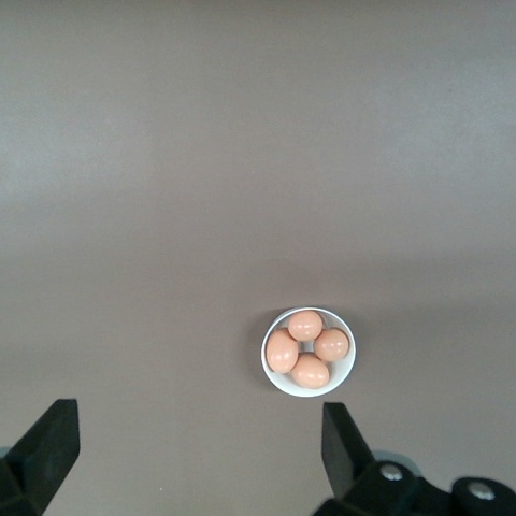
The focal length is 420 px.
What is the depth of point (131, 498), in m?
0.60
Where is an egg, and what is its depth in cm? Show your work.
Location: (309, 373)
Opposite edges: (296, 364), (328, 381)
Size in the image = √((328 − 296)² + (381 − 364)²) = 36 px
True size ≈ 4.5 cm
Distance from the camera = focal length × true size ÷ size in the image = 420 × 4.5 ÷ 36 = 52.5 cm
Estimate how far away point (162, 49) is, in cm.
50.2
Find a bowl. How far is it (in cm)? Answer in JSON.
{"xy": [340, 368], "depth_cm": 52.8}
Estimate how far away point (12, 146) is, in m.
0.52
